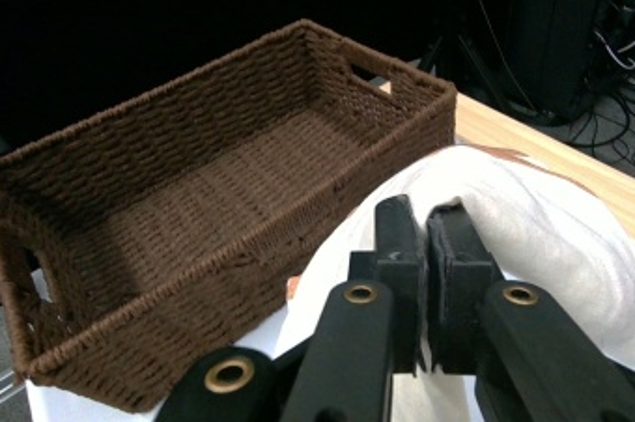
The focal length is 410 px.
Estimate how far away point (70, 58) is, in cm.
89.4
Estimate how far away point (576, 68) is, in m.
1.330
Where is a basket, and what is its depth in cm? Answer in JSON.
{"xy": [172, 204], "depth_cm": 49.0}
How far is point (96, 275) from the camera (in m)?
0.430
